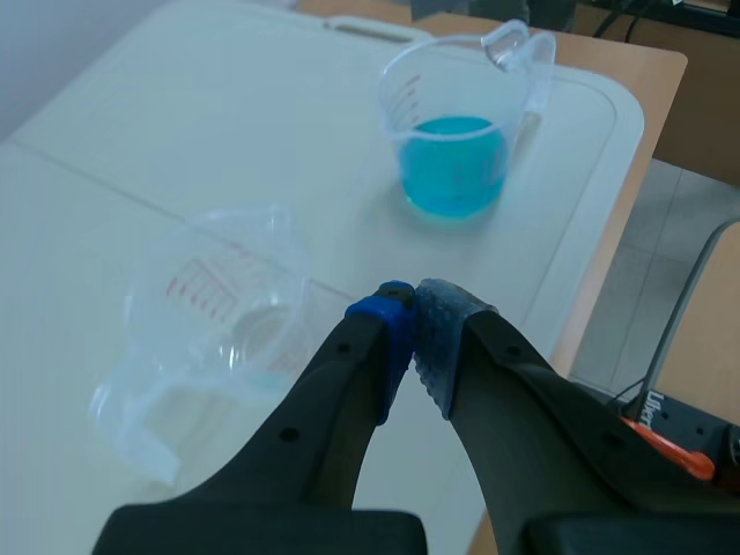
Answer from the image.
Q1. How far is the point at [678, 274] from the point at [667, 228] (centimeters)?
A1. 17.1 centimeters.

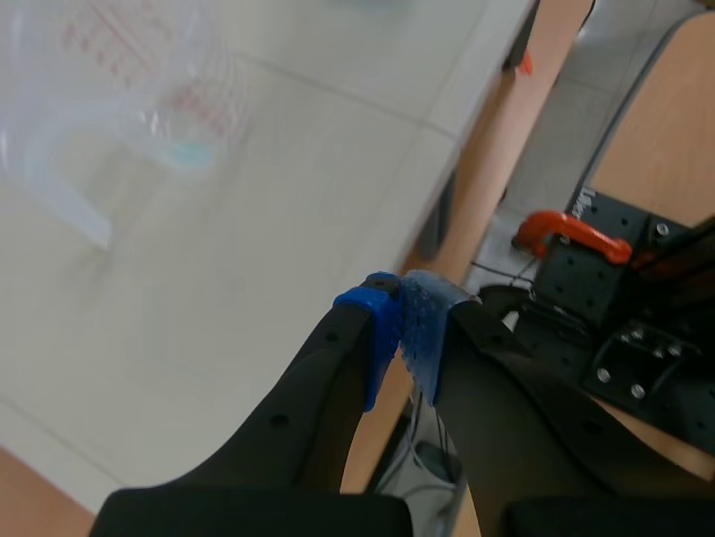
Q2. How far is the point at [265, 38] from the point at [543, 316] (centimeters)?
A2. 32.8 centimeters.

